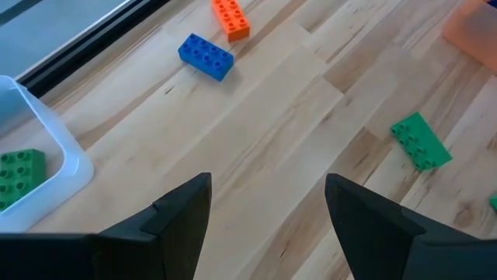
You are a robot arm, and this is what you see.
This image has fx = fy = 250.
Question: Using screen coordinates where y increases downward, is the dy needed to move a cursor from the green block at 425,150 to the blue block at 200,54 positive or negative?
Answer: Negative

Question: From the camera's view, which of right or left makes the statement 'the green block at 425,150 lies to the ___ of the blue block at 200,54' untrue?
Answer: Left

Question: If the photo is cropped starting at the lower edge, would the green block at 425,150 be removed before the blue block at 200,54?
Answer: Yes

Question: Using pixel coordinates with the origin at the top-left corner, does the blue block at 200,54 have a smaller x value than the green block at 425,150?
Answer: Yes

